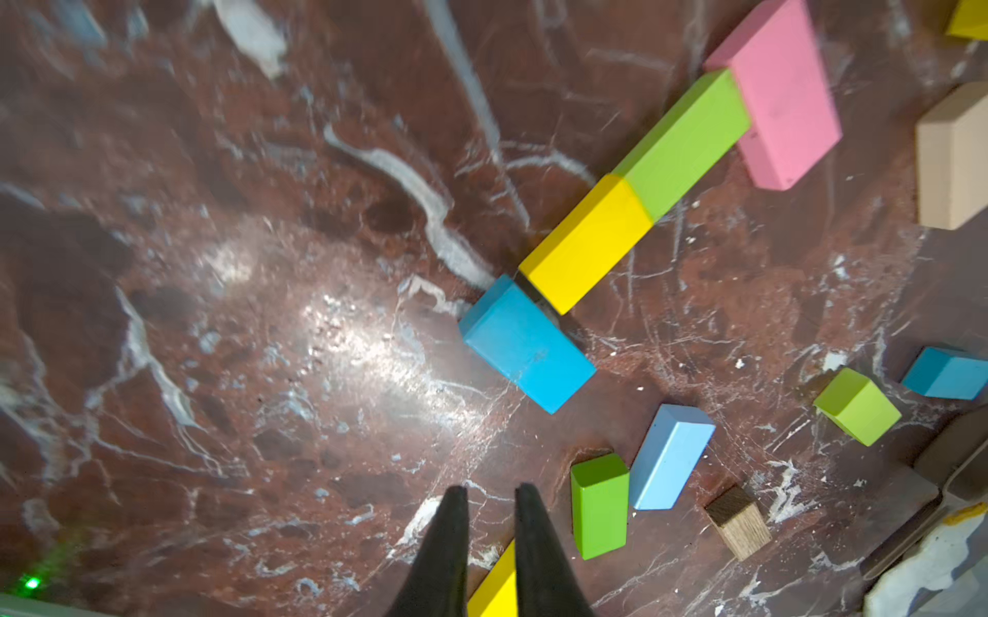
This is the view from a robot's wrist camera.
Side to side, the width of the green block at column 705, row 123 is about 3 cm.
